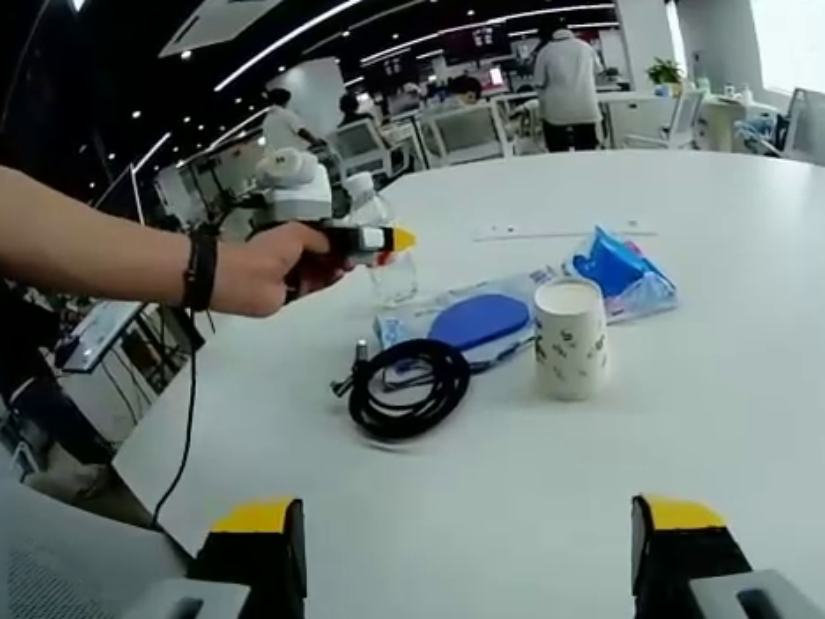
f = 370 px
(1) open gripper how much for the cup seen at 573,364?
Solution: 0.056 meters.
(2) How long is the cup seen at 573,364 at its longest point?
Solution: 0.095 meters.
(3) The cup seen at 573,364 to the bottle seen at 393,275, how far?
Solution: 0.268 meters.
